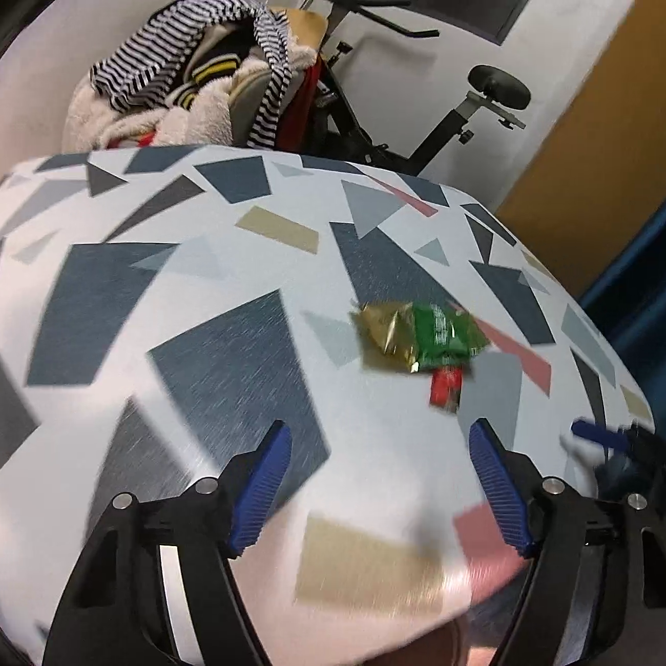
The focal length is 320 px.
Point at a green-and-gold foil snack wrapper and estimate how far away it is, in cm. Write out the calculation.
Pixel: (424, 336)
Edge pixels: (421, 369), (425, 304)
Apparent size = √((425 - 421)² + (369 - 304)²) = 65 px
Real size ≈ 5.2 cm
Depth = focal length × real size / apparent size = 320 × 5.2 / 65 = 25.6 cm
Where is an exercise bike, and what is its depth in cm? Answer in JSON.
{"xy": [350, 144], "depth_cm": 80.0}
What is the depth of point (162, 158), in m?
0.309
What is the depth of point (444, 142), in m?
0.835
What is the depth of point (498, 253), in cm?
45.9
